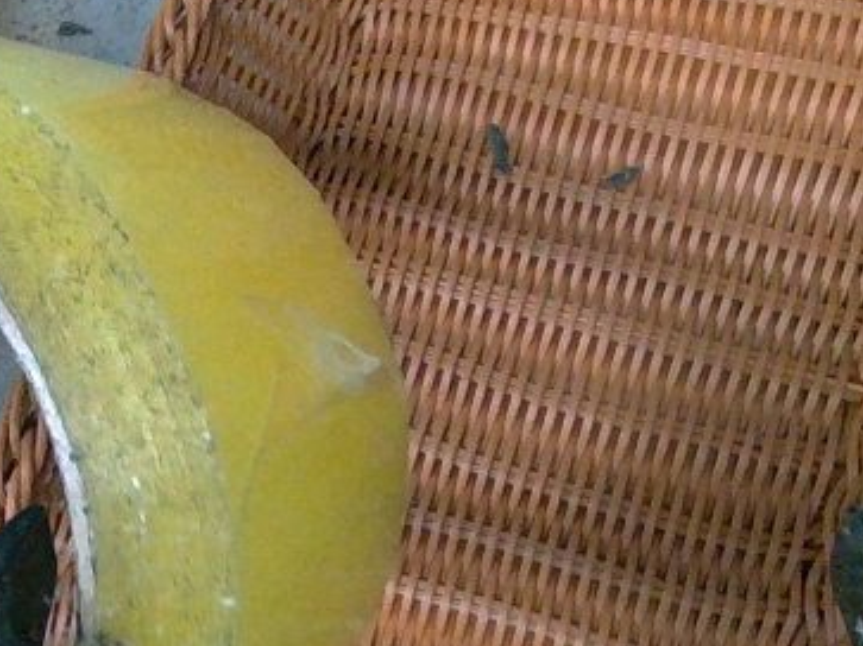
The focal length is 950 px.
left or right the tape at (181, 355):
Left.
